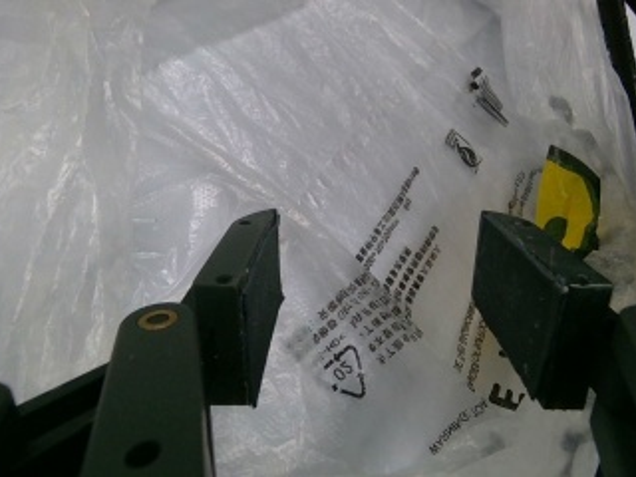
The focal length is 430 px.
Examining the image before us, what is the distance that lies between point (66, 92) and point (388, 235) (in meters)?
0.12

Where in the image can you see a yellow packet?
[565, 199]

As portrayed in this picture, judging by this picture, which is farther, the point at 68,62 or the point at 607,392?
the point at 68,62

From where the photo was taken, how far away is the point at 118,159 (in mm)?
129

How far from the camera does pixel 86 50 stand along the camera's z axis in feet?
0.44

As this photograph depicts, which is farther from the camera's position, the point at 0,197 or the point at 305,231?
the point at 305,231

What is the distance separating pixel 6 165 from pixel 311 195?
90 millimetres

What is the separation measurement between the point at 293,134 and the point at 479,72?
4.75 inches

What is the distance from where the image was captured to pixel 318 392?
0.14 metres

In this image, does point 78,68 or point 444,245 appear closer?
point 78,68

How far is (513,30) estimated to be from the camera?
237 mm

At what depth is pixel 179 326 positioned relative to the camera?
0.07 metres

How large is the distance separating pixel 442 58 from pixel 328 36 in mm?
65

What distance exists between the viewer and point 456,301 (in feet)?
0.57

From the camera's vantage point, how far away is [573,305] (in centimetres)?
7.2

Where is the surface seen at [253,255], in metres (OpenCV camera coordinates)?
(-0.013, 0.003, 0.086)

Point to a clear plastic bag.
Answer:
(213, 150)

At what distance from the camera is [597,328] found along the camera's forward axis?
72 millimetres

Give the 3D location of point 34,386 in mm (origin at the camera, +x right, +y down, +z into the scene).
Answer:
(-67, 35, 105)
